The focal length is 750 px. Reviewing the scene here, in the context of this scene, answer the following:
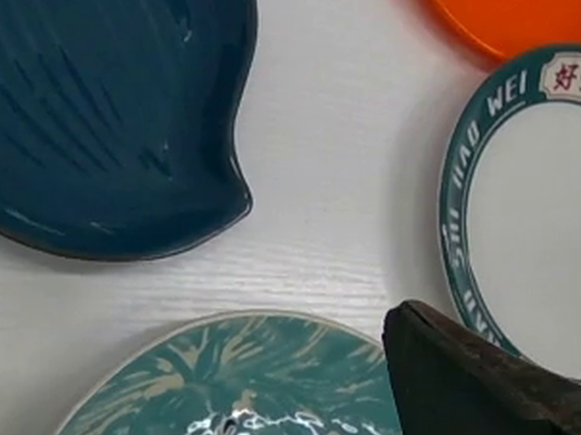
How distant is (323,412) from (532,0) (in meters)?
0.257

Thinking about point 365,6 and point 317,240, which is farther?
point 365,6

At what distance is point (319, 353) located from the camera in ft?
1.041

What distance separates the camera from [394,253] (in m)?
0.364

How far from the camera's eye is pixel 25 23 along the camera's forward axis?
0.942 feet

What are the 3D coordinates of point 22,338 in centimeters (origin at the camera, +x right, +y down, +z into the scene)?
(-10.4, 4.7, 28.2)

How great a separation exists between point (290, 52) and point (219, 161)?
80 millimetres

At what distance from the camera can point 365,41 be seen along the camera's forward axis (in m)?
0.379

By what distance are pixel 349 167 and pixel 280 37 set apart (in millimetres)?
70

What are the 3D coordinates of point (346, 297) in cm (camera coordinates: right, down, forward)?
(2.5, 3.7, 34.9)

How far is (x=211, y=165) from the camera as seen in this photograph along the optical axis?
0.306 metres

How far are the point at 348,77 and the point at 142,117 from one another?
11.4 centimetres

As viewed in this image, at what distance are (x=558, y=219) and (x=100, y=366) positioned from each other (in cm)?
25.1

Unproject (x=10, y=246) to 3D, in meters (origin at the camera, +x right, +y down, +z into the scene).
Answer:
(-0.110, 0.011, 0.286)

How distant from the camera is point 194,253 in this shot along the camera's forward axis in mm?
319

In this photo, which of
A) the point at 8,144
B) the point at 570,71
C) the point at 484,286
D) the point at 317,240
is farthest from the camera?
the point at 570,71

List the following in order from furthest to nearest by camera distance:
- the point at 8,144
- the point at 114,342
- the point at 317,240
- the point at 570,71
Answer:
the point at 570,71
the point at 317,240
the point at 114,342
the point at 8,144

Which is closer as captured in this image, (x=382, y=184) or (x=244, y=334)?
(x=244, y=334)

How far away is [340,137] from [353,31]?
0.182 ft

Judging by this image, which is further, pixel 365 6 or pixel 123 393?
pixel 365 6

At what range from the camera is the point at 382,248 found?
1.187 ft

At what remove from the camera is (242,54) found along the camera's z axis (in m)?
0.318

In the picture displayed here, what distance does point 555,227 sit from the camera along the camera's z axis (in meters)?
0.406
